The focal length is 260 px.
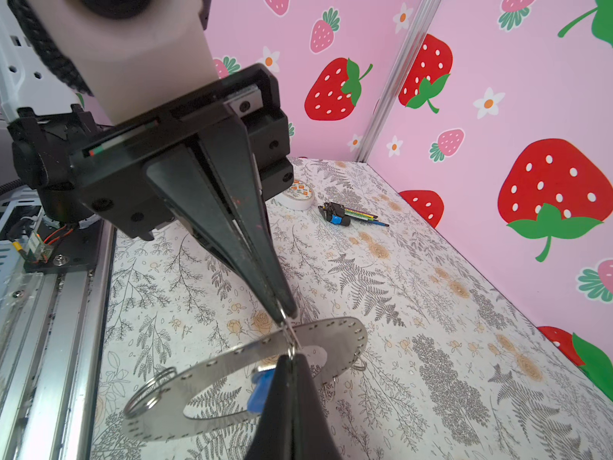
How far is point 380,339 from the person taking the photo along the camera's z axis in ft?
1.28

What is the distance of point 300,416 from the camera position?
0.220ft

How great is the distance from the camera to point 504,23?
58.2 cm

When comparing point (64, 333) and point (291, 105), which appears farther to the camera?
point (291, 105)

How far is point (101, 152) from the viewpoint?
0.10 m

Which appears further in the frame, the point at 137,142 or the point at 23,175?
the point at 23,175

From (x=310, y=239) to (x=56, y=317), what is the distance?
378 millimetres

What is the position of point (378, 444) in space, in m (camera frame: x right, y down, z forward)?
(0.078, 0.219, 0.292)

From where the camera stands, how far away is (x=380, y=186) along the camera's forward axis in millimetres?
796

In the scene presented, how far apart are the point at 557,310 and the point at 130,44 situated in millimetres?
733

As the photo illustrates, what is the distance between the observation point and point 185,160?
10.2cm

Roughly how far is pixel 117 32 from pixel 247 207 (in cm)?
6.1

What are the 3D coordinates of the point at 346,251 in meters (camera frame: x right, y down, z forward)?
(0.078, 0.039, 0.518)

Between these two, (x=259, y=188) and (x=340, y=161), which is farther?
(x=340, y=161)

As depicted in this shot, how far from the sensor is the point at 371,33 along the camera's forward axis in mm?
698

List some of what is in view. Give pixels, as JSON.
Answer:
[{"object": "keyring", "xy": [342, 342]}, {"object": "keys", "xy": [259, 390]}]

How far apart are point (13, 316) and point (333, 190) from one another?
60.4 cm

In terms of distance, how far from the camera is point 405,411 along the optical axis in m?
0.33
